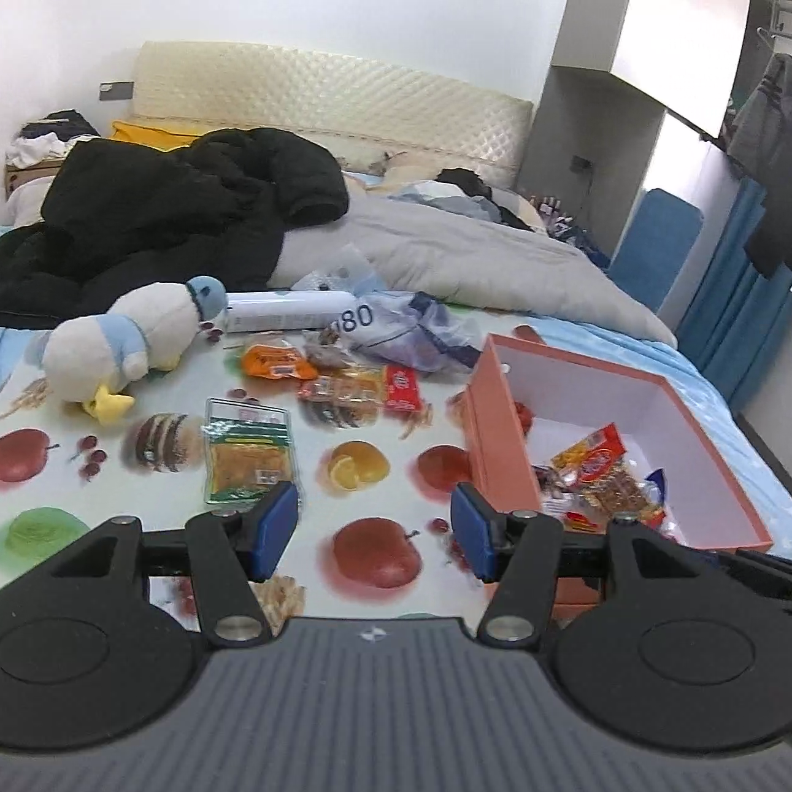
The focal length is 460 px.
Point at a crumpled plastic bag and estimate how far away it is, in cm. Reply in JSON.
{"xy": [413, 332], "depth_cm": 65.2}
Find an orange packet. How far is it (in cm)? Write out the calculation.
Location: (275, 362)
Edges: (240, 361), (314, 365)
Apparent size = √((314 - 240)² + (365 - 361)²) = 74 px
Actual size ≈ 10.0 cm
Depth = focal length · actual size / apparent size = 460 · 10.0 / 74 = 62.2 cm
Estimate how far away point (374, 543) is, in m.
0.431
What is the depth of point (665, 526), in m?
0.508
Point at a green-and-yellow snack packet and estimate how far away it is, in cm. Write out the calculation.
Location: (249, 451)
Edges: (204, 451), (293, 450)
Apparent size = √((293 - 204)² + (451 - 450)²) = 89 px
Actual size ≈ 10.0 cm
Depth = focal length · actual size / apparent size = 460 · 10.0 / 89 = 51.7 cm
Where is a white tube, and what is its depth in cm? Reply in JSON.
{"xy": [288, 310], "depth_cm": 67.7}
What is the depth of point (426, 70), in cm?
172.5
